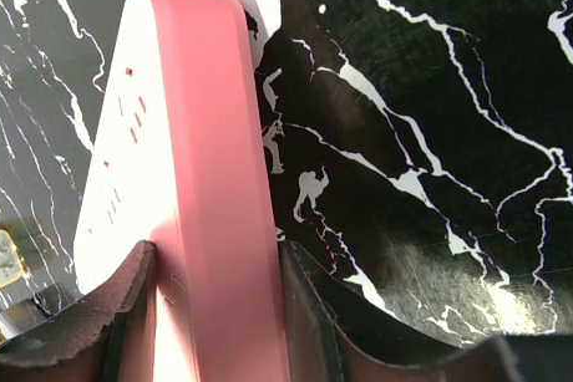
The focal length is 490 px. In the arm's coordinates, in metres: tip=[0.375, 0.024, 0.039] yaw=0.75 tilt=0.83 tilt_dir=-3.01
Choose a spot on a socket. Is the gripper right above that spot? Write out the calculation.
Socket: pixel (201, 198)
Going straight down, the gripper lands at: (287, 215)
Error right in the image ≈ 0.005 m, ignoring height (the point only appears left of the landing spot because of the viewpoint)
Error up in the image ≈ 0.024 m
Image right, in the arm's axes = (cos(yaw), sin(yaw)) = (cos(0.75), sin(0.75)) = (0.732, 0.682)
Image up, in the arm's axes = (-sin(yaw), cos(yaw)) = (-0.682, 0.732)
Move = error right * image right + error up * image up = 0.005 * (0.732, 0.682) + 0.024 * (-0.682, 0.732) = (-0.013, 0.021) m
Target = tip + move = (0.375, 0.024) + (-0.013, 0.021) = (0.362, 0.045) m
Distance to move = sqrt((-0.013)^2 + 0.021^2) = 0.025 m
Lined up (within 0.02 m)? 0.025 >= 0.02, so no
